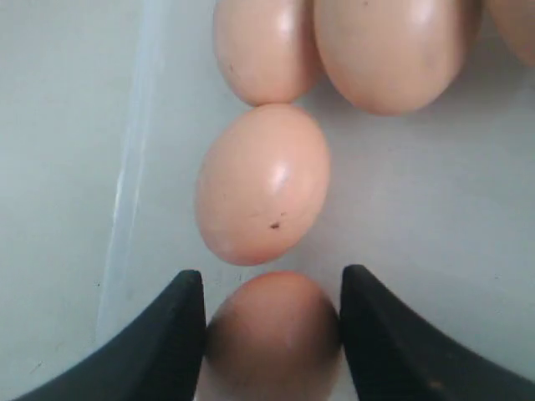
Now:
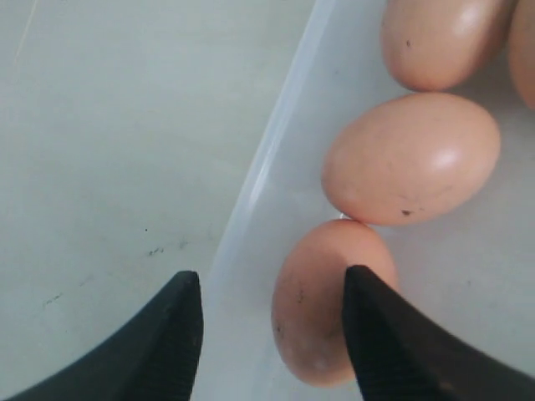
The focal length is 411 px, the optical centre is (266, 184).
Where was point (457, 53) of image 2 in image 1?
[277, 65]
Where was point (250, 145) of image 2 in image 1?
[171, 180]
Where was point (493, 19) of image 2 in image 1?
[299, 25]
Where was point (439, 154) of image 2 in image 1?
[270, 168]
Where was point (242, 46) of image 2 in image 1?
[153, 84]
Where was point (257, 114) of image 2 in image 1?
[173, 148]
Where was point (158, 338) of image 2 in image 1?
on the gripper
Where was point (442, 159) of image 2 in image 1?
[274, 172]
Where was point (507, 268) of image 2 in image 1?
[390, 262]
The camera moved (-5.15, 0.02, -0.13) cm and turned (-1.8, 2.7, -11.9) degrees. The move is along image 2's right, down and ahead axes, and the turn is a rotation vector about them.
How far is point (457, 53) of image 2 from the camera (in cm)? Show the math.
In image 1: (277, 65)
Lens distortion: small
Corrected for the turn = (277, 65) rotated by (1.8, -2.7, 11.9) degrees = (284, 54)
Disparity in x = 284 - 457 = -173 px
Pixels from centre = 284 - 266 = 18 px
Depth = (focal length * move right - pixels from centre * move ahead) / disparity = (411 * (-5.15) - 18 * (-0.13)) / (-173) = (-2116.65 - (-2.34)) / (-173) = -2114.31 / (-173) = 12.2 cm
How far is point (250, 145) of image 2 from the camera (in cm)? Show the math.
In image 1: (171, 180)
Lens distortion: small
Corrected for the turn = (171, 180) rotated by (1.8, -2.7, 11.9) degrees = (155, 145)
Disparity in x = 155 - 250 = -95 px
Pixels from centre = 155 - 266 = -111 px
Depth = (focal length * move right - pixels from centre * move ahead) / disparity = (411 * (-5.15) - (-111) * (-0.13)) / (-95) = (-2116.65 - 14.43) / (-95) = -2131.08 / (-95) = 22.4 cm
